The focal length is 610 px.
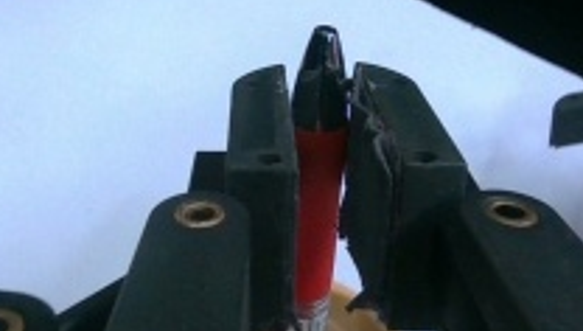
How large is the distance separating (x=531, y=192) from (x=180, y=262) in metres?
0.324

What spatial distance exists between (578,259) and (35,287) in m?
0.219

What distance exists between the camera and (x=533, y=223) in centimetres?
7.4

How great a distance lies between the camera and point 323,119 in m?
0.102

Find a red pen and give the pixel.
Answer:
(315, 225)

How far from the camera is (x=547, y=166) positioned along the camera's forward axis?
0.372m

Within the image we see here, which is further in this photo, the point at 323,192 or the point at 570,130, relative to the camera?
the point at 570,130

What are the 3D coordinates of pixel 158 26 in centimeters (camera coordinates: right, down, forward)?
(-8.1, -8.5, 36.2)

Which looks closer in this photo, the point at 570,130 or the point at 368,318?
the point at 368,318

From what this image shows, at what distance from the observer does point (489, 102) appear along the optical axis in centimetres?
40.0

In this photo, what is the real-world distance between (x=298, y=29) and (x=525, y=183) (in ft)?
0.551

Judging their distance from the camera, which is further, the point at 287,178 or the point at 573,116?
the point at 573,116

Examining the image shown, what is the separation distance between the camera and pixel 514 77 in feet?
1.401

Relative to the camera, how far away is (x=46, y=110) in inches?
11.70

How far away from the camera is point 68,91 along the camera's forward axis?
12.17 inches

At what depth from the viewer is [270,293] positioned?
84mm

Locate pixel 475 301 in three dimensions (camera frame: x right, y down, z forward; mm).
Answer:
(21, 15, 72)

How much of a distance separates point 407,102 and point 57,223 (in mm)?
206
